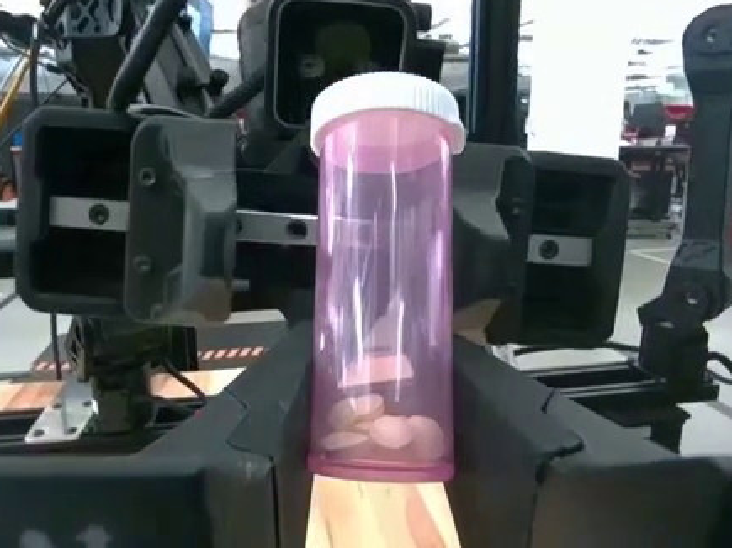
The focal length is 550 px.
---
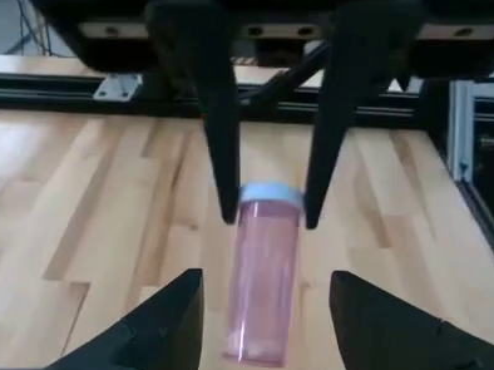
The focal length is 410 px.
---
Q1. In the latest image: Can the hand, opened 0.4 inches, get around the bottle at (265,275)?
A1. no

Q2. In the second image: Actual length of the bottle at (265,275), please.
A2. approximately 2.4 inches

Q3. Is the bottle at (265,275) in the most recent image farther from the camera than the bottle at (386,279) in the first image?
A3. yes

